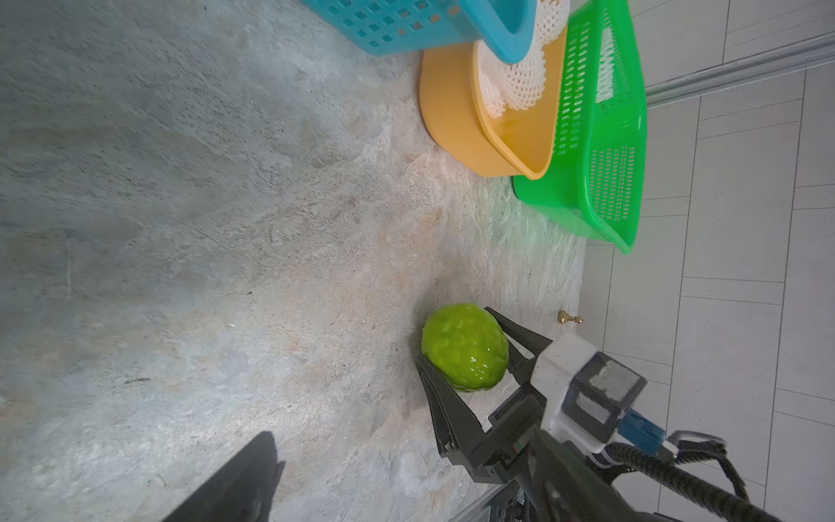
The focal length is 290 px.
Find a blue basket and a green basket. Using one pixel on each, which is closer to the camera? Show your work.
Blue basket: at (387, 26), depth ≈ 17.1 cm
Green basket: at (587, 192), depth ≈ 30.2 cm
Comparison: 17.1 < 30.2
Closer to the camera: blue basket
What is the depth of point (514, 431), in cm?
20.6
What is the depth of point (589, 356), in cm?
17.8
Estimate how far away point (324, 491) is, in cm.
21.2
